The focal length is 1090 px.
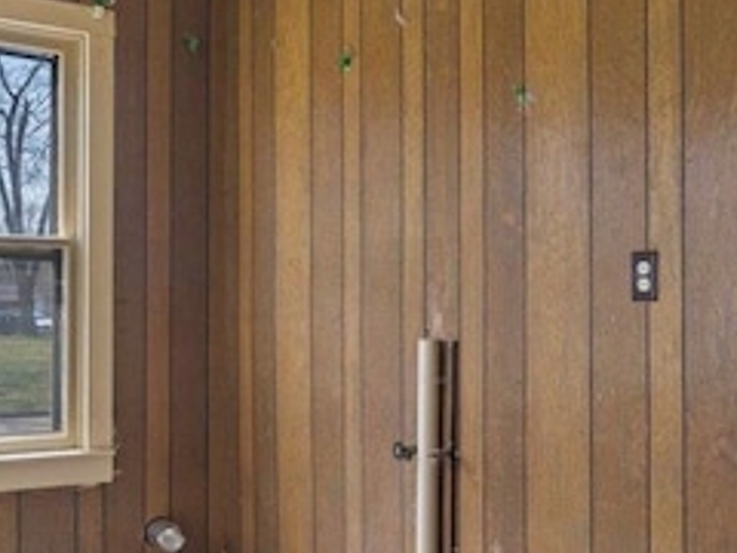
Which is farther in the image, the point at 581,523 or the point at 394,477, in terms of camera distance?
the point at 394,477

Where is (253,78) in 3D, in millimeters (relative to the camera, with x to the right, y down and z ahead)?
(-431, -736, 4147)

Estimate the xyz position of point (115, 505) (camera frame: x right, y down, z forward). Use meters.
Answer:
(-0.93, 0.84, 3.94)

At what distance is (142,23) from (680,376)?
2.49 meters

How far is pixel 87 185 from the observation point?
3.91 m

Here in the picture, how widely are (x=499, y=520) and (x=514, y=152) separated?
40.7 inches

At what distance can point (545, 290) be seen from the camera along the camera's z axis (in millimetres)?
2922

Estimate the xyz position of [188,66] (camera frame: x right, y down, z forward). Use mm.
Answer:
(-684, -795, 4219)

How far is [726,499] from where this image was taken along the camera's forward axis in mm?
2438

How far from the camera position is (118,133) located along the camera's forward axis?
4.01 meters

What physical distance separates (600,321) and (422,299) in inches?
27.9

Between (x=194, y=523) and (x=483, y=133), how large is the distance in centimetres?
195

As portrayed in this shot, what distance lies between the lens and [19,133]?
153 inches

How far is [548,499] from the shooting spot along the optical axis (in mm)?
2892

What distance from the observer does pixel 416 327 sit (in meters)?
3.35

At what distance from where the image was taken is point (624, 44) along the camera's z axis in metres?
2.73

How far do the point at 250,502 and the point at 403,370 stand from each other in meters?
1.08

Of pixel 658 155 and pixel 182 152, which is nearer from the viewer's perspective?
pixel 658 155

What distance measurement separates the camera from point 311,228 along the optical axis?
12.5 ft

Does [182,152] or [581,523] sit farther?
[182,152]

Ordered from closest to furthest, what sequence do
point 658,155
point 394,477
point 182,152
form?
1. point 658,155
2. point 394,477
3. point 182,152

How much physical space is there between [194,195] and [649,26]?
206cm

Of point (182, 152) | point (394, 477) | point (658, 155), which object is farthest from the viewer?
point (182, 152)
